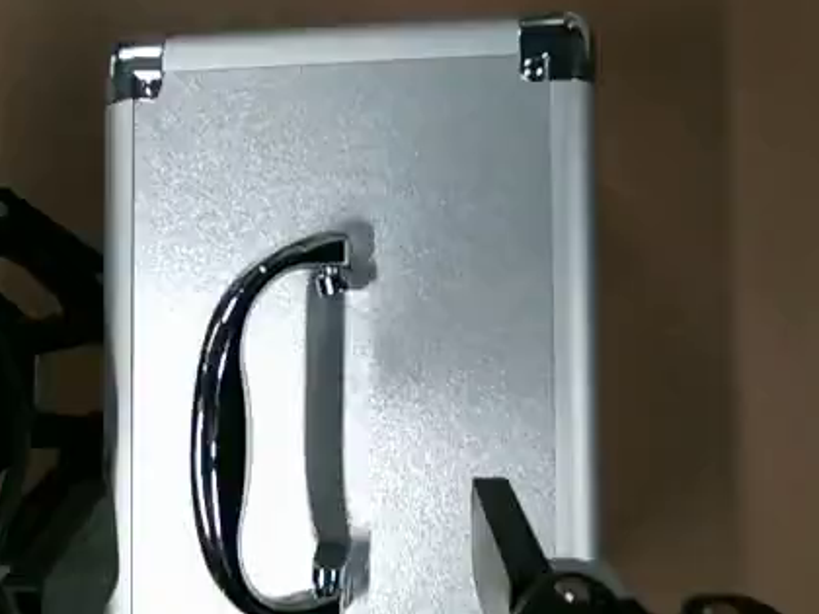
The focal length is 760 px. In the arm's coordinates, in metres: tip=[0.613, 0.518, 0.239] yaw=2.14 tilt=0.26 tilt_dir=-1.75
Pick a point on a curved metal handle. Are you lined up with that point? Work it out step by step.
Curved metal handle: at (217, 423)
Spot straight below the gripper: (359, 427)
Offset right in the picture ~ -0.040 m
Offset up in the picture ~ 0.002 m
Picture right, in the arm's axes = (cos(yaw), sin(yaw)) = (cos(2.14), sin(2.14)) = (-0.539, 0.842)
Picture up, in the arm's axes = (-sin(yaw), cos(yaw)) = (-0.842, -0.539)
Move = offset right * picture right + offset up * picture up = -0.040 * (-0.539, 0.842) + 0.002 * (-0.842, -0.539) = (0.020, -0.035) m
New position = tip + move = (0.613, 0.518) + (0.020, -0.035) = (0.633, 0.483) m
Length of the move = sqrt(0.020**2 + (-0.035)**2) = 0.040 m
Lined up (within 0.02 m)? 0.040 >= 0.02, so no
